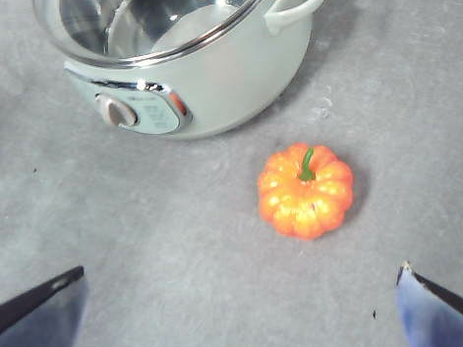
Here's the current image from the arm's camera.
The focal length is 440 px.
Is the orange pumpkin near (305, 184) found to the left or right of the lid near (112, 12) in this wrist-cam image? right
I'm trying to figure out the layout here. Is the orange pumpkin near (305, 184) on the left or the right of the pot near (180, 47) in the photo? right
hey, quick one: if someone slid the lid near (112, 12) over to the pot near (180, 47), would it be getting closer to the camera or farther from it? closer
